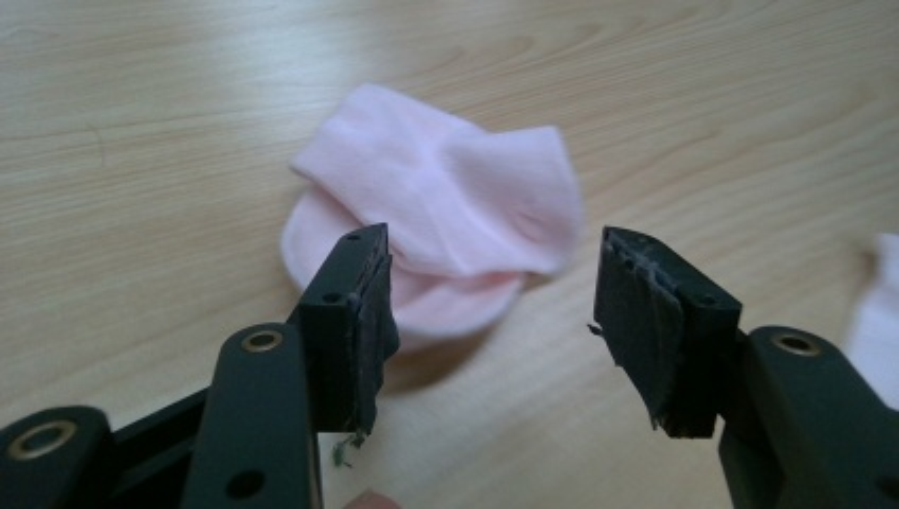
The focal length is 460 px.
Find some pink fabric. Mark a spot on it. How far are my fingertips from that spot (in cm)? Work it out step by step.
Where the fingertips would meet: pixel (490, 262), depth: about 11.2 cm
Pink fabric: pixel (469, 189), depth: about 15.7 cm
Ahead = object depth - fingertip depth = 15.7 - 11.2 = 4.5 cm
Right of the fingertips: about -0.3 cm
Down from the fingertips: about -2.4 cm
Straight-line distance = sqrt(ahead^2 + right^2 + down^2) = sqrt(4.5^2 + (-0.3)^2 + (-2.4)^2) = 5.1 cm
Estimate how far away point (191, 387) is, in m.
0.119
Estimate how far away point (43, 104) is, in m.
0.166
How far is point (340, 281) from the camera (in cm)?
7.9
